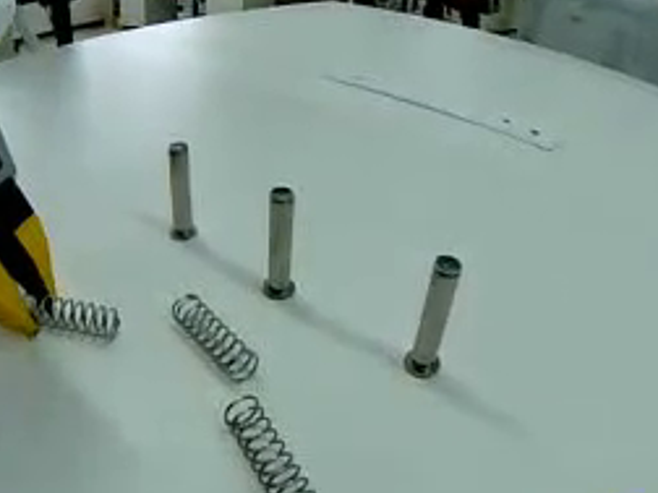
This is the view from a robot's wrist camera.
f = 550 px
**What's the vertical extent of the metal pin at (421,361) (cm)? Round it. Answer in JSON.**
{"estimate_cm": 6}

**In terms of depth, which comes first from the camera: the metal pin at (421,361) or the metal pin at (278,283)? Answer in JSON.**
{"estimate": "metal pin at (421,361)"}

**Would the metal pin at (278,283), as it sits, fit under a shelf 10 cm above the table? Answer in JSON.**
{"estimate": true}

